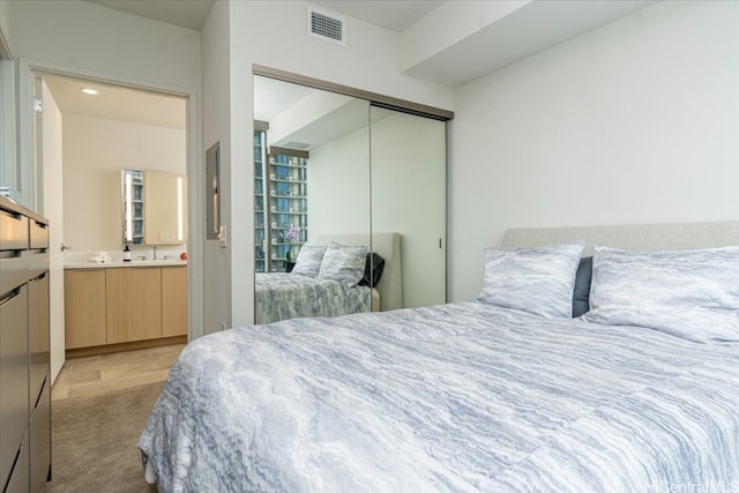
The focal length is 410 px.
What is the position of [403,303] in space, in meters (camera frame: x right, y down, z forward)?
(0.27, 0.45, 3.25)

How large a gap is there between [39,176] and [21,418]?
213cm

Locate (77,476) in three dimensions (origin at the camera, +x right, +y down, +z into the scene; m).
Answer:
(-1.35, 1.06, 1.88)

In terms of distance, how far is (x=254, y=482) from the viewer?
76 centimetres

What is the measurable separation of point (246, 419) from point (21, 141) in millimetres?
2651

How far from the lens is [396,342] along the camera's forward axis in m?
1.50

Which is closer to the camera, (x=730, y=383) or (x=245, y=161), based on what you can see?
(x=730, y=383)

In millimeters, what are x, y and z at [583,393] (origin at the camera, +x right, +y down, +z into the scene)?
(516, 353, 981)

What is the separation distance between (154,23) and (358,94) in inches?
61.2

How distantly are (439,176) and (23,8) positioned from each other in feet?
9.85

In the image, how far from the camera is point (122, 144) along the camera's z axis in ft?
15.4

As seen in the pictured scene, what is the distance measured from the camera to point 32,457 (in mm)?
1358

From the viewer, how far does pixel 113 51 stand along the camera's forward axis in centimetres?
279

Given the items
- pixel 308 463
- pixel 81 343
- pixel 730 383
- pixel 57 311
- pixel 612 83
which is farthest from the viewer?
pixel 81 343

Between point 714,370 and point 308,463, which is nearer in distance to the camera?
point 308,463

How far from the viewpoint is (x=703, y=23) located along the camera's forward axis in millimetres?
2014

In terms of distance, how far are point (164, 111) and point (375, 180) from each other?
2.74 meters

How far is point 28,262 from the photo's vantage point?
126 centimetres

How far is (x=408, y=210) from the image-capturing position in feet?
10.7

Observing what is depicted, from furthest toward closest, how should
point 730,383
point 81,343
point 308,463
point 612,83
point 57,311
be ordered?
1. point 81,343
2. point 57,311
3. point 612,83
4. point 730,383
5. point 308,463

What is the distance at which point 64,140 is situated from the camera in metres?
4.41

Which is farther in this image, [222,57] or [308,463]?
[222,57]

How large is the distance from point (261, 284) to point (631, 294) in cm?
198
